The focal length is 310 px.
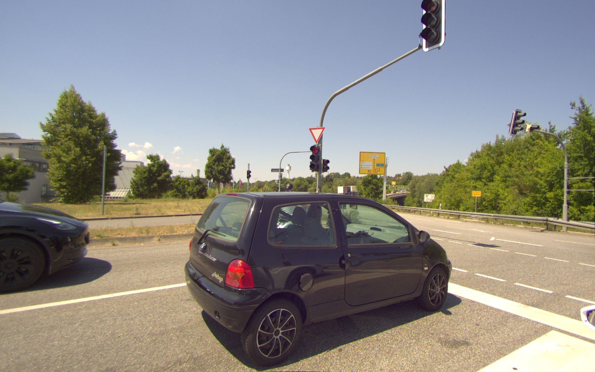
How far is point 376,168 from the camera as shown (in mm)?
49761

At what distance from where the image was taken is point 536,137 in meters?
35.2

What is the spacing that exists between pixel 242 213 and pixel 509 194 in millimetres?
38477

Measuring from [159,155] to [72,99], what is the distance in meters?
21.0

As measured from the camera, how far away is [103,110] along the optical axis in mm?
23811

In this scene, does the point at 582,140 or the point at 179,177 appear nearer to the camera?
the point at 582,140

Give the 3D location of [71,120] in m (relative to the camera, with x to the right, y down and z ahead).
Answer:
(-16.49, -4.68, 22.08)

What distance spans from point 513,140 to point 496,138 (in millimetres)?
2673

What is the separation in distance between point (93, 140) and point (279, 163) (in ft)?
56.4

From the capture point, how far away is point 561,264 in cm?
684

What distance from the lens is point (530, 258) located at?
7399mm

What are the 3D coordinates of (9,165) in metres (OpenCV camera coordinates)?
(-30.16, -2.29, 31.69)

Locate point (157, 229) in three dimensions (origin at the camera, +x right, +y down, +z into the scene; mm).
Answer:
(-3934, 1085, 8419)

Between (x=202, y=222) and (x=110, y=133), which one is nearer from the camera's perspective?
(x=202, y=222)

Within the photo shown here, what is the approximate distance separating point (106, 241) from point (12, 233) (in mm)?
2988

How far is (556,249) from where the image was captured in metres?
9.09

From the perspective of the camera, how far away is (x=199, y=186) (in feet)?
172

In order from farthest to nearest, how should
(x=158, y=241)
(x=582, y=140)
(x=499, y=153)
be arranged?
1. (x=499, y=153)
2. (x=582, y=140)
3. (x=158, y=241)

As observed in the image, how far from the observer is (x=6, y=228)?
3.94m

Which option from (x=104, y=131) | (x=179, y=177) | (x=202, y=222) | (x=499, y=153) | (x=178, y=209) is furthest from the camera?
(x=179, y=177)

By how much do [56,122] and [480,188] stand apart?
139ft

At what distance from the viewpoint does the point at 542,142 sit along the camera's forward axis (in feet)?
97.4

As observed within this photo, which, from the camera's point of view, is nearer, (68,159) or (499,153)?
(68,159)
